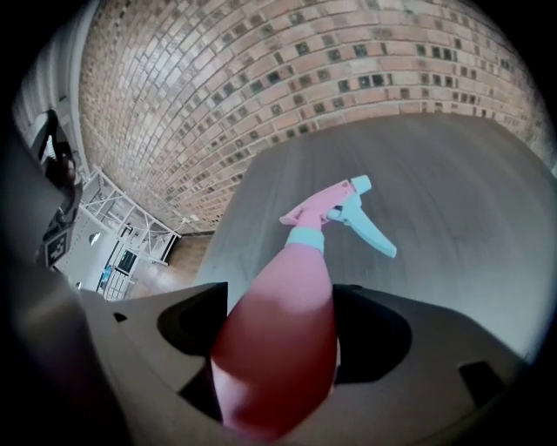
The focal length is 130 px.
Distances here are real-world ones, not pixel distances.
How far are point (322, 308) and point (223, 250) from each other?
23.6 cm

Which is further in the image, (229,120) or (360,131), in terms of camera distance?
(229,120)

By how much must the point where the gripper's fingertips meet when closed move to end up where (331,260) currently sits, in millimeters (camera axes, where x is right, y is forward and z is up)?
(73, 48, 1)

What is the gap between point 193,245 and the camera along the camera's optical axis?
5.996 ft

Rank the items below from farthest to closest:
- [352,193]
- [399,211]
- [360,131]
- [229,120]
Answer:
[229,120]
[360,131]
[399,211]
[352,193]

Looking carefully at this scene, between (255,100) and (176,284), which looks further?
(176,284)

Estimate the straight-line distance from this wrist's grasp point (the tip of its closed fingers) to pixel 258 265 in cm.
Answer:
9.5

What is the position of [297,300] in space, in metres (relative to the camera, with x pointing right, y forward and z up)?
(0.010, 0.062, -0.042)

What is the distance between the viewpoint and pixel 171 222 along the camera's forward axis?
176.0 centimetres

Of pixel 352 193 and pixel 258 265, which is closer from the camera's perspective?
pixel 352 193

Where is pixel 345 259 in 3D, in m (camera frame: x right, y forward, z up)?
(0.083, 0.147, -0.049)

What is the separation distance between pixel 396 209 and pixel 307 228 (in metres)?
0.148

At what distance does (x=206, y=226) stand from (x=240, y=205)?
1.476 meters

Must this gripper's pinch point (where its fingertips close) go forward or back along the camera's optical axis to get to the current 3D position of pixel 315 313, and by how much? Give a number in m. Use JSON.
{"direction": "back", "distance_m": 0.047}

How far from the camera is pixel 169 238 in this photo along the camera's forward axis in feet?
6.574

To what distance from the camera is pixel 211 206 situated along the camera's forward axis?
1.150 m

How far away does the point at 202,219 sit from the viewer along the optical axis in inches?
55.22

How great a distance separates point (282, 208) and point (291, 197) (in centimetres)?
3.1

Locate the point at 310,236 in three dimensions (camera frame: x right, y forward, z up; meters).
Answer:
(0.028, 0.112, -0.015)

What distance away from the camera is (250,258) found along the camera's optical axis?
0.212 meters

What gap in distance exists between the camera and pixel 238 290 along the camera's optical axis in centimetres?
18.2

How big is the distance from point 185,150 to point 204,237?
4.612 ft

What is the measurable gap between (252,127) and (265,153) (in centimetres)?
19.5

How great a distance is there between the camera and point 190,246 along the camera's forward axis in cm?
186.8

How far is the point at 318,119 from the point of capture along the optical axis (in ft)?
1.531

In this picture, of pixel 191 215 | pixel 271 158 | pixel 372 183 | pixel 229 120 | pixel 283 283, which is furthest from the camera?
pixel 191 215

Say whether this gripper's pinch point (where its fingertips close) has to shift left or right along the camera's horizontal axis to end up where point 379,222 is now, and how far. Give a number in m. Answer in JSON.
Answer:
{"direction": "right", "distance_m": 0.144}
